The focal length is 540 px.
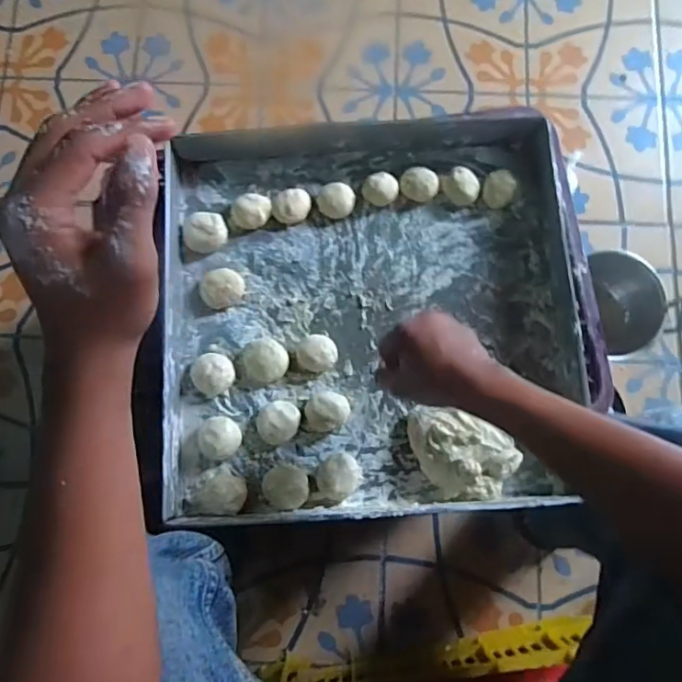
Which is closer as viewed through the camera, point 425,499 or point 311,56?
point 425,499

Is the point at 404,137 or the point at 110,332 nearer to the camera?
the point at 110,332

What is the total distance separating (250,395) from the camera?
2.064ft

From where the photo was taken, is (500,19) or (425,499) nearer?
(425,499)

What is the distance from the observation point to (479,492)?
1.902ft

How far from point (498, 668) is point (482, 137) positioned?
0.703 meters

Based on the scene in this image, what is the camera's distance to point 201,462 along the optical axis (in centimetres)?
61.5

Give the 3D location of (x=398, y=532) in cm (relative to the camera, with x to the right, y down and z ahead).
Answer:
(9.2, 30.8, 86.7)

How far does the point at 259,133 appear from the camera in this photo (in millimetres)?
674

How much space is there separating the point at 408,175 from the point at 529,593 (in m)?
0.666

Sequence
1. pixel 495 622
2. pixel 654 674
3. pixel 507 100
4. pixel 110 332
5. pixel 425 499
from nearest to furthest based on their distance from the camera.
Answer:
pixel 110 332, pixel 654 674, pixel 425 499, pixel 495 622, pixel 507 100

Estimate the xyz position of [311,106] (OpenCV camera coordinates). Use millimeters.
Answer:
(-54, -423, 972)

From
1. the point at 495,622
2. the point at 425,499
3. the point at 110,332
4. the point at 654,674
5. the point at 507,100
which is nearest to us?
the point at 110,332

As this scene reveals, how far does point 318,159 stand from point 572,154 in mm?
539

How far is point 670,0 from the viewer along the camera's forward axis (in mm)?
1056

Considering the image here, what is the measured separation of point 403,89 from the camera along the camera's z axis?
101.5cm

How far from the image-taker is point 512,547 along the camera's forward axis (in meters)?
0.861

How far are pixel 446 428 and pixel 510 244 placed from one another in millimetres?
244

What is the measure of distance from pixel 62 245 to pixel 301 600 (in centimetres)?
74.3

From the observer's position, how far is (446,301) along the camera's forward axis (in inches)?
25.70

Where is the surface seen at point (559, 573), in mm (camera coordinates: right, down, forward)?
(343, 364, 847)

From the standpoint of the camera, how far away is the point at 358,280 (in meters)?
0.660

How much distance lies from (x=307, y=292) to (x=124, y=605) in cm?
41.4
